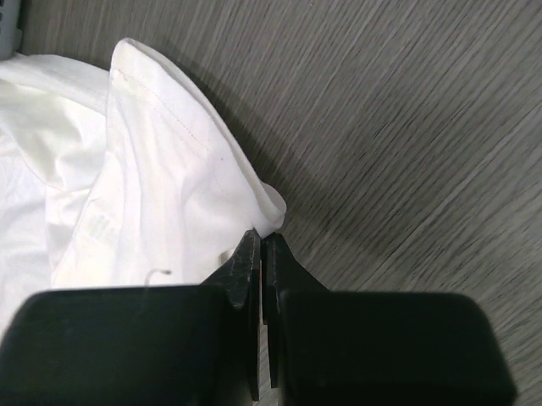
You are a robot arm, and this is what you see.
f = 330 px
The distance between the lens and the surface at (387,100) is 13.4 cm.
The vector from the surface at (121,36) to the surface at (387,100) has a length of 16.8 cm.
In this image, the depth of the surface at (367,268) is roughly 15.2 cm.
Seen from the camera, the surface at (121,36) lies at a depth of 20.4 cm.
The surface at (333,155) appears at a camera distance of 15.0 cm.
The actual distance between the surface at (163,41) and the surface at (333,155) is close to 12.1 cm.
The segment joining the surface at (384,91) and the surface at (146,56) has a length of 12.1 cm.
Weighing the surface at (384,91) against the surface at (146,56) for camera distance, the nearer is the surface at (384,91).
